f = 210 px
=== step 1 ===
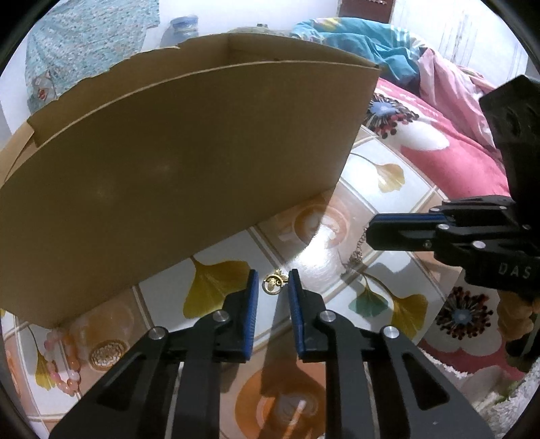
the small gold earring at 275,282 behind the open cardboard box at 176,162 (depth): 0.059m
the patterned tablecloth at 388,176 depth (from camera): 0.191m
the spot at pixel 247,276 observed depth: 0.132m
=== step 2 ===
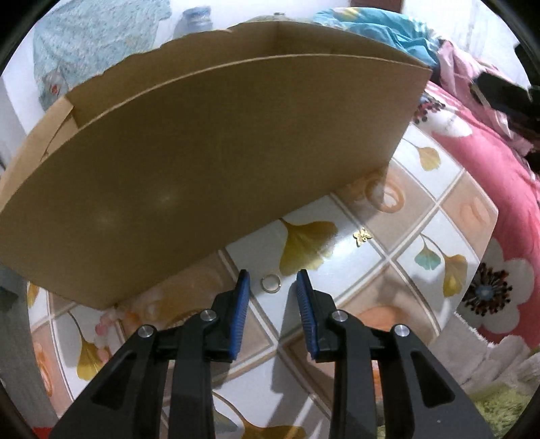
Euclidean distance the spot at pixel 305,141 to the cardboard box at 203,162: 0.050m
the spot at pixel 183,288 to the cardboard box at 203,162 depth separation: 0.054m
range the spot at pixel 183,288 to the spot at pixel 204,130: 0.105m
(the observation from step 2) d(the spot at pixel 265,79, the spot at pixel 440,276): 0.182m
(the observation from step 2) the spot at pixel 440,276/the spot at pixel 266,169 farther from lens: the spot at pixel 440,276
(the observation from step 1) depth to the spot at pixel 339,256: 0.144m
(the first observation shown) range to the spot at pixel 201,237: 0.125m
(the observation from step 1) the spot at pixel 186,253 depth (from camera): 0.130m
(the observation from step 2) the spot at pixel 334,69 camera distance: 0.061m
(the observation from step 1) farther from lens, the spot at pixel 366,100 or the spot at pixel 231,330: the spot at pixel 366,100
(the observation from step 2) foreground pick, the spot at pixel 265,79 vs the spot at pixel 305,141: the spot at pixel 265,79
